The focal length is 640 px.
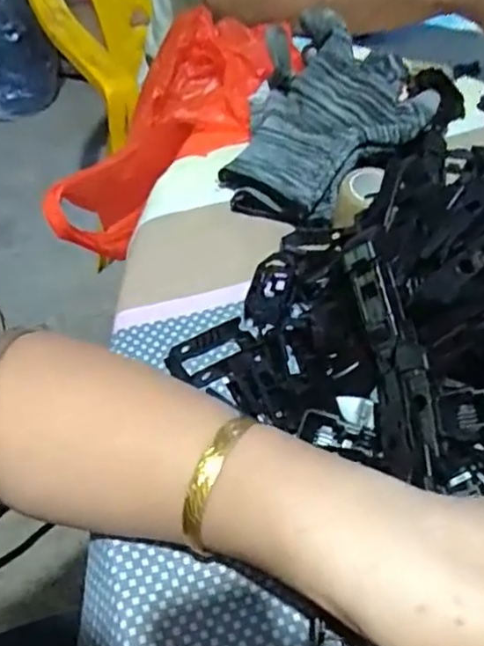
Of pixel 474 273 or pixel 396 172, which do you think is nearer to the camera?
pixel 474 273

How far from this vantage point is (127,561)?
0.25m

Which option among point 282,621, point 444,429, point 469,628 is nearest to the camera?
point 469,628

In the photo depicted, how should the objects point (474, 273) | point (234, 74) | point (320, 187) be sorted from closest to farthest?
1. point (474, 273)
2. point (320, 187)
3. point (234, 74)

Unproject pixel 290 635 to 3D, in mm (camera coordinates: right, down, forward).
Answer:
(19, 121, 232)

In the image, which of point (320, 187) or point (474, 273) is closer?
point (474, 273)

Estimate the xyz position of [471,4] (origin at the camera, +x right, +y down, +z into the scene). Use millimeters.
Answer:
(158, -217, 502)

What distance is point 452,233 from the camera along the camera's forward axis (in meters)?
0.33

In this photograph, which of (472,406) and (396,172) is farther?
(396,172)

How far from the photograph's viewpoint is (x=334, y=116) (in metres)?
0.43

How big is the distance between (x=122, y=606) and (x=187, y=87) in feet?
1.35

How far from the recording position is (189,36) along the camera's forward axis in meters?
0.53

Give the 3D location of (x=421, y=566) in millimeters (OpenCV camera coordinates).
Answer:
(52, 72, 182)

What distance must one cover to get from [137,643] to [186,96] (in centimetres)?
42.5

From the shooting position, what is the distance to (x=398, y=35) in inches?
22.09

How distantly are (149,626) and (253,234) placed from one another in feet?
1.00

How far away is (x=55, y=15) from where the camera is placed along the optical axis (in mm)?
1137

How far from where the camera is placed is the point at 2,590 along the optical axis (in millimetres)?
1036

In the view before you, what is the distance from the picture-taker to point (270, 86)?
476mm

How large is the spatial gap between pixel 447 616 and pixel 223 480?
0.08 metres

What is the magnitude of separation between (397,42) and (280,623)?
1.599 ft

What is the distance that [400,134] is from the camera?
411 millimetres

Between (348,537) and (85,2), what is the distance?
2455 mm
